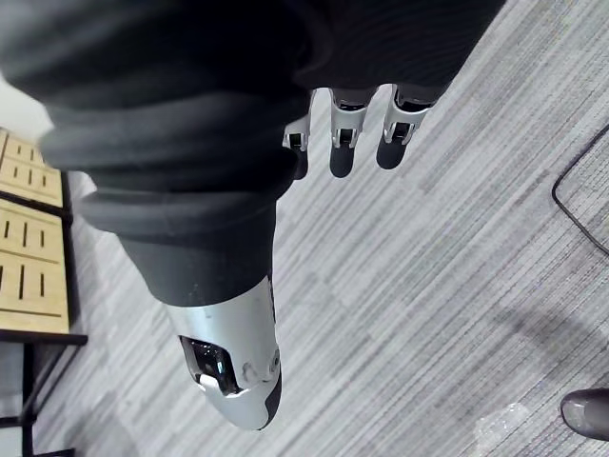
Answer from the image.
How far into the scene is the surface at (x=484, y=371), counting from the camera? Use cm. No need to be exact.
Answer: 52 cm
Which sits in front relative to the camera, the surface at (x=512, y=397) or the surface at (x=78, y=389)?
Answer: the surface at (x=512, y=397)
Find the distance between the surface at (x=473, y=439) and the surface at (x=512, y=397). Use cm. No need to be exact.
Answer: 10 cm
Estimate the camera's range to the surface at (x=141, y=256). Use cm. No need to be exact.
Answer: 7 cm
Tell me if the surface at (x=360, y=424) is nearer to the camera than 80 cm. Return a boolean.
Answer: true
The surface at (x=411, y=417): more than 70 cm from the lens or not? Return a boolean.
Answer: false
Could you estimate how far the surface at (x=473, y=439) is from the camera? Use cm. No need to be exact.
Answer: 50 cm
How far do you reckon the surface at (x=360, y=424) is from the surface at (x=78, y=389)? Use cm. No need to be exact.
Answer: 141 cm
